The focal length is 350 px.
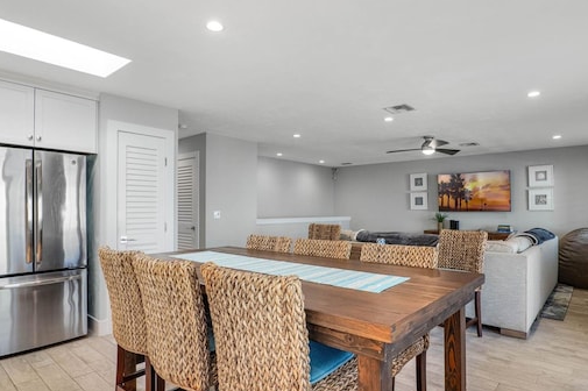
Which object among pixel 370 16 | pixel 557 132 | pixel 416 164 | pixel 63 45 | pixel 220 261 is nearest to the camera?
pixel 370 16

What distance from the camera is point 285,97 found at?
3642 millimetres

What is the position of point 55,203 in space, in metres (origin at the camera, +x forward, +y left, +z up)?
(3.38, 2.22, -0.08)

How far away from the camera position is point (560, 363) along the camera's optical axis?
272 cm

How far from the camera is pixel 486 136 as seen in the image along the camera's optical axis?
5.41m

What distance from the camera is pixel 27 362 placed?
2.99 meters

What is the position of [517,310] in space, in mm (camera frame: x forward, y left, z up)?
(3287, -2208, -1132)

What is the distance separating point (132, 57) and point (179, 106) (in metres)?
1.27

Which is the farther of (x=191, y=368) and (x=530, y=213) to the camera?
(x=530, y=213)

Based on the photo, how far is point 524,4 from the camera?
6.30 ft

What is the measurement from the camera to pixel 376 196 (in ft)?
29.0

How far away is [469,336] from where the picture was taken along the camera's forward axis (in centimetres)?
339

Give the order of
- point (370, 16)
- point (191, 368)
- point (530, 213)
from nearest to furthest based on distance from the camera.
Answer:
point (191, 368) < point (370, 16) < point (530, 213)

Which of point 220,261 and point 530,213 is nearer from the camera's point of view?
point 220,261

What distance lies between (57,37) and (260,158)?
520cm

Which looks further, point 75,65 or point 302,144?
point 302,144

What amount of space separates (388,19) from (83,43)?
2.08 metres

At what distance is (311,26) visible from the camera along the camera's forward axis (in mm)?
2230

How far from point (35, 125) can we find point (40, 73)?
45 centimetres

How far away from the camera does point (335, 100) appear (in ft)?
12.2

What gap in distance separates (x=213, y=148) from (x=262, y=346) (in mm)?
4505

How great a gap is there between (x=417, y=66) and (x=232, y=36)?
4.83 ft

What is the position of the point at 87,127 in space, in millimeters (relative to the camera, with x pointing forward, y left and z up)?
(3589, 2026, 667)
